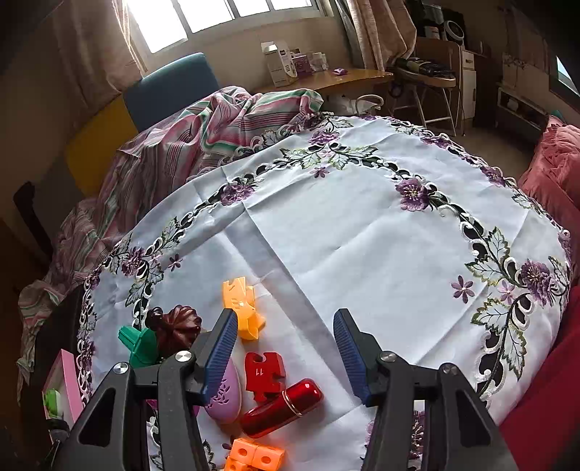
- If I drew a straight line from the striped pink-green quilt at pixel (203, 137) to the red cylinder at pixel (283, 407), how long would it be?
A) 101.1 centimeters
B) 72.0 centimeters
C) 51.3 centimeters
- C
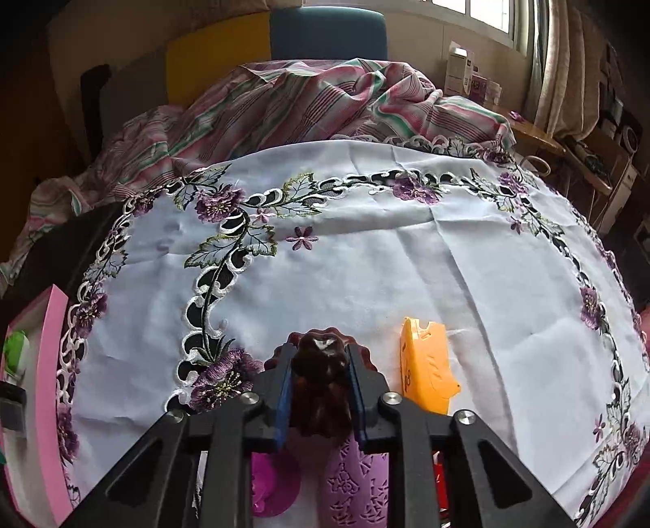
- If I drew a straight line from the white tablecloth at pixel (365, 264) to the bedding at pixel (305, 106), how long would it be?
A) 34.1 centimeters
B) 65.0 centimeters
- A
